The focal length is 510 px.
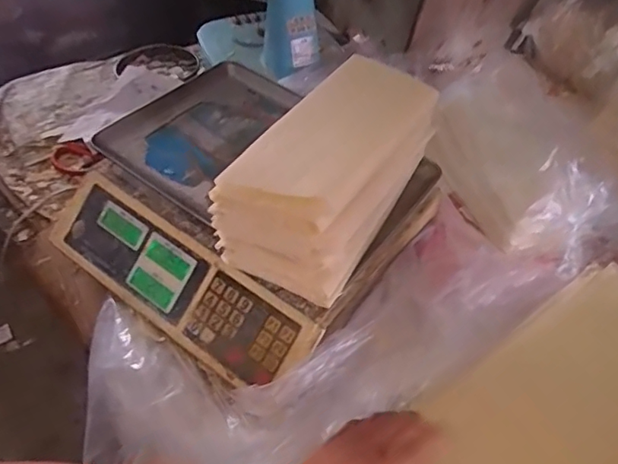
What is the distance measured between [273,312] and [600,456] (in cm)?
40.8

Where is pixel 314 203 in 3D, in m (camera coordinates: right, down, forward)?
(0.005, -0.022, 0.395)

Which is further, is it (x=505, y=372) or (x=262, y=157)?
(x=505, y=372)

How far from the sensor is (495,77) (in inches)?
27.81

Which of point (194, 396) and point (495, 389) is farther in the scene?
point (495, 389)

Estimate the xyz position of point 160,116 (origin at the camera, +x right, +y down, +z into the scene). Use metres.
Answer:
(-0.174, -0.136, 0.609)

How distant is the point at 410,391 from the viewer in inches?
20.27

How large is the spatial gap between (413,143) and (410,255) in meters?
0.141

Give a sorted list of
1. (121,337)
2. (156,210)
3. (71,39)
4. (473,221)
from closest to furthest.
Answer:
1. (121,337)
2. (156,210)
3. (473,221)
4. (71,39)

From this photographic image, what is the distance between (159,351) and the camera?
0.505 m

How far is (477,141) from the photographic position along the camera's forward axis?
27.28 inches

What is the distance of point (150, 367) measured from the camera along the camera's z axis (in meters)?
0.476

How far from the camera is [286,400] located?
0.462 m

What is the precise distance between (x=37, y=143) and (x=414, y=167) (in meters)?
0.554

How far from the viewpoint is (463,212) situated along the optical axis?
2.188ft

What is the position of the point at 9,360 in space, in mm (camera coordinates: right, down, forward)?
(-594, 255, 1044)

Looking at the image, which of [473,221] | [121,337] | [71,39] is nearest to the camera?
[121,337]

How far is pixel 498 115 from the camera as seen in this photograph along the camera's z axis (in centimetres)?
68.8

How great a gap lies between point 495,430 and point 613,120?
1.592 ft

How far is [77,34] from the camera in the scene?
1466 millimetres

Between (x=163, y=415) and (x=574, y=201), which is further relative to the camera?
(x=574, y=201)

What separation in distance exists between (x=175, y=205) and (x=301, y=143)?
0.175 meters

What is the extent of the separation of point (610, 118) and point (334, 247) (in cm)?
56.1
